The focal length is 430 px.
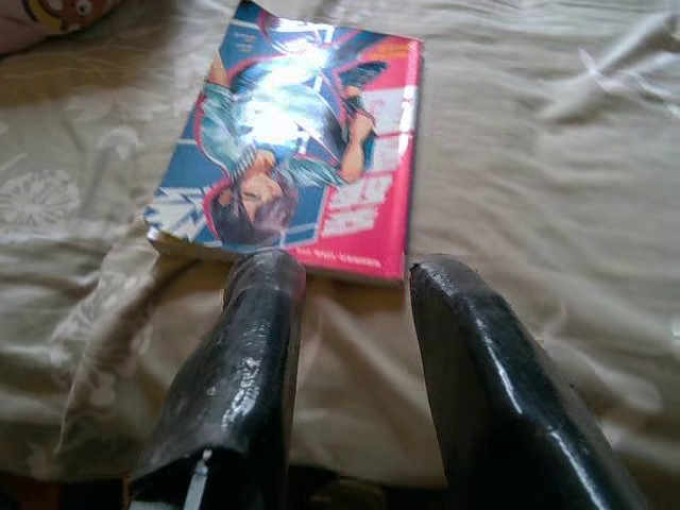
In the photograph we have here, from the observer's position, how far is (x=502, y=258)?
0.258 m

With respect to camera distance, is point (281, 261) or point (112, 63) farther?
point (112, 63)

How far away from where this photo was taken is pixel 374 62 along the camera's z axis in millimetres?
324

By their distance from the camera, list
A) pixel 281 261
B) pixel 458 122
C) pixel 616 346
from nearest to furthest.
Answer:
pixel 281 261 → pixel 616 346 → pixel 458 122

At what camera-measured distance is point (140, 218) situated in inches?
10.76

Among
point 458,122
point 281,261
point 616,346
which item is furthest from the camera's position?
point 458,122

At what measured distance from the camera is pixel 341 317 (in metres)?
0.245

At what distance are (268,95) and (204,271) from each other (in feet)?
0.435

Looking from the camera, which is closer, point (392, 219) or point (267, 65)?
point (392, 219)

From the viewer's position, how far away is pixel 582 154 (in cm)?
29.5

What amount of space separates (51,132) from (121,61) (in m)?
0.081

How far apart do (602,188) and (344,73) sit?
0.198 meters

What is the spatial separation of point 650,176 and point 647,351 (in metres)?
0.125

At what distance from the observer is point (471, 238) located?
0.265 meters

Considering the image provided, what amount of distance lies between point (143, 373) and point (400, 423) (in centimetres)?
14.6

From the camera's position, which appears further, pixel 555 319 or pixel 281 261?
pixel 555 319

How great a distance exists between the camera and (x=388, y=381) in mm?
236

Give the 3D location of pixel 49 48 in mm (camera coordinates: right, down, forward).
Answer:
(-229, -163, 340)

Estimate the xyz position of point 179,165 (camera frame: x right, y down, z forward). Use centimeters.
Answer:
(-9.6, -5.2, 25.9)

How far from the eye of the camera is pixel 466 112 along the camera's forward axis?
31.3 centimetres

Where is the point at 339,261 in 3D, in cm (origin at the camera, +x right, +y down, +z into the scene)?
(0.2, 0.6, 24.6)

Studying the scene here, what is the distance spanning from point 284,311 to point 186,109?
29.1cm

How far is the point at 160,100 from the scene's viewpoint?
321 mm
